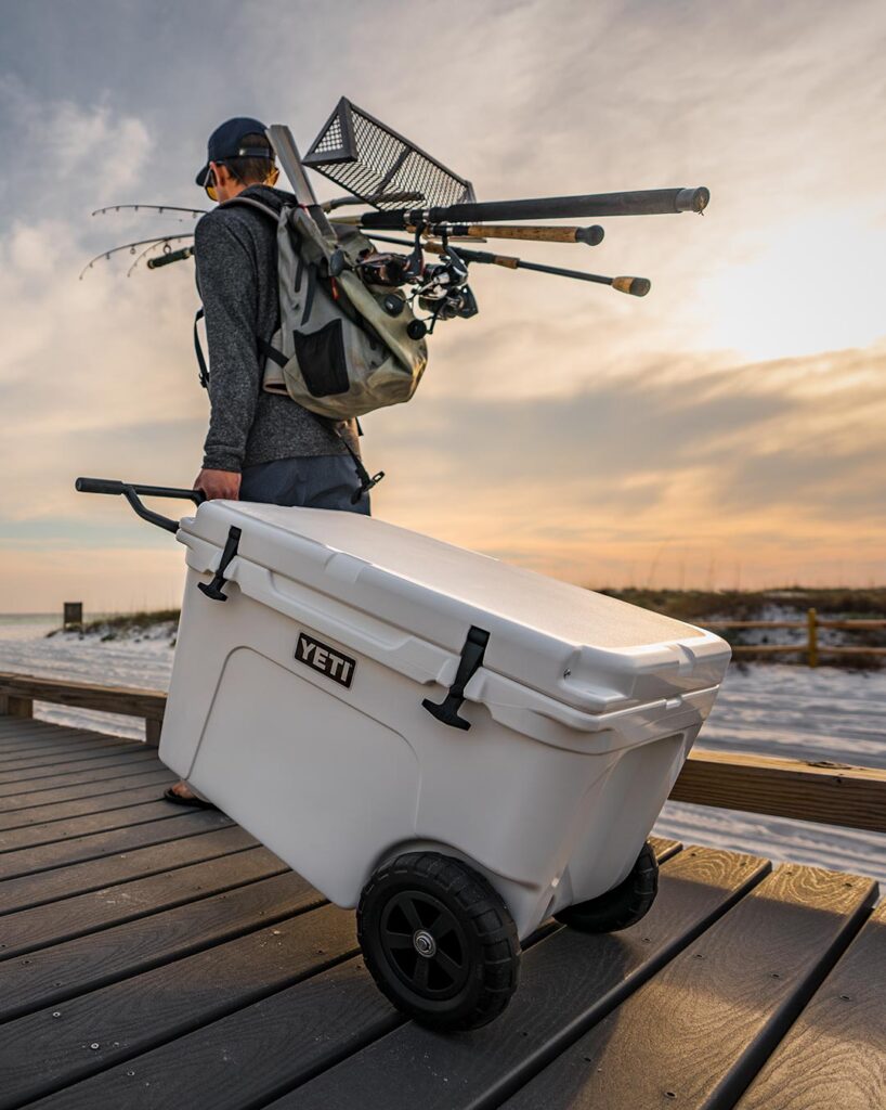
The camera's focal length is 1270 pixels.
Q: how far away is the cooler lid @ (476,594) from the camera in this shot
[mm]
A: 1718
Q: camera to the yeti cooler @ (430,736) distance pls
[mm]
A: 1675
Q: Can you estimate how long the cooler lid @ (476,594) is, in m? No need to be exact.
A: 0.75
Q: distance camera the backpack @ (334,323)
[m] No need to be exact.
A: 2.23
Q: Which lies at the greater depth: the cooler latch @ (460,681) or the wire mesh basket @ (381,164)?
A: wire mesh basket
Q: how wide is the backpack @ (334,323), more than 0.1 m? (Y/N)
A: Y
